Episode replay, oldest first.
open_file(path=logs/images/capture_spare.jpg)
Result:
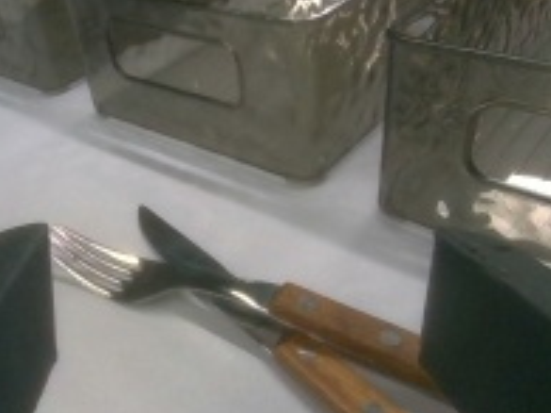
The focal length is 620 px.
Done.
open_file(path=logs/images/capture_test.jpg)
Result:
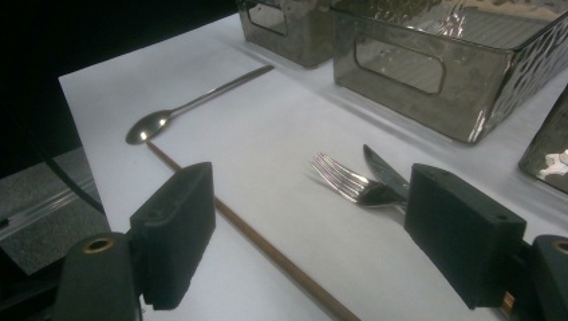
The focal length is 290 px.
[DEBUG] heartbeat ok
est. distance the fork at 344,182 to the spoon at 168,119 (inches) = 7.6
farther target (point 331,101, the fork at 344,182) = point 331,101
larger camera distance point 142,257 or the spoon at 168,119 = spoon at 168,119
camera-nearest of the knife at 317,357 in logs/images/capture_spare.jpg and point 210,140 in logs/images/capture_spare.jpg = knife at 317,357 in logs/images/capture_spare.jpg
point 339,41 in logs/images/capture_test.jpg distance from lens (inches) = 10.6
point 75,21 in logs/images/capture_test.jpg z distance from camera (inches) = 35.5
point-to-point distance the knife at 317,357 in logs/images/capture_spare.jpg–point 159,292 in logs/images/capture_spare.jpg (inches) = 2.6
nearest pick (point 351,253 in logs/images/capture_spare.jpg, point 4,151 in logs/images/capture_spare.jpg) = point 351,253 in logs/images/capture_spare.jpg
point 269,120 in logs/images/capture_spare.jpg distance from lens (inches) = 10.6
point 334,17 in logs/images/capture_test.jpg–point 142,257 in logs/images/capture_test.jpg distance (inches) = 10.0
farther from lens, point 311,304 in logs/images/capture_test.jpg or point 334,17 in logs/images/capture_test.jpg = point 334,17 in logs/images/capture_test.jpg
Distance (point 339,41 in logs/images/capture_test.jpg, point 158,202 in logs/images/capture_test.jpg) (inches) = 9.6
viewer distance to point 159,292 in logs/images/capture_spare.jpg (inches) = 8.9
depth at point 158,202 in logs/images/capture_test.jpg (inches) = 2.9
